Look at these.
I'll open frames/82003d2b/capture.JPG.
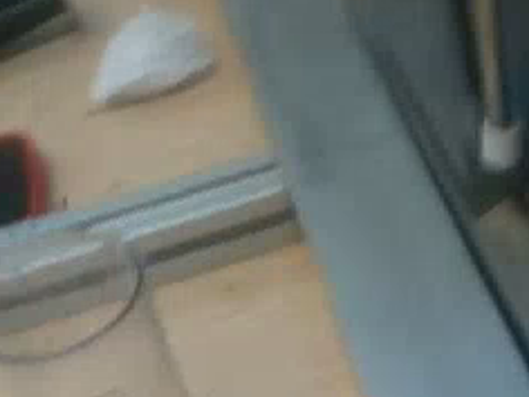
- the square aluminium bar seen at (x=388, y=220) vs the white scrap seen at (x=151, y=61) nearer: square aluminium bar
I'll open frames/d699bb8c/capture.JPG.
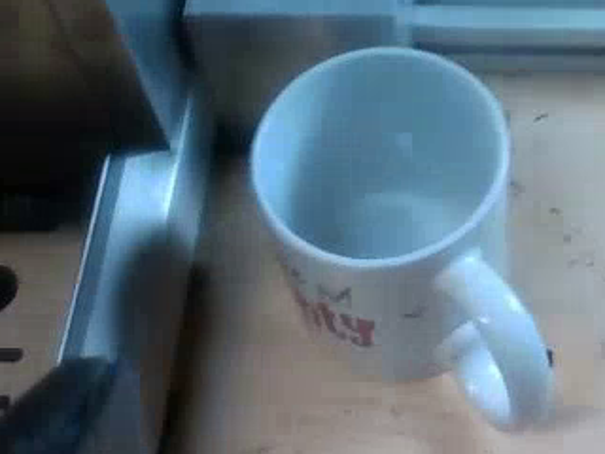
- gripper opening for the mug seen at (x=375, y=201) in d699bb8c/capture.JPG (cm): 6.9
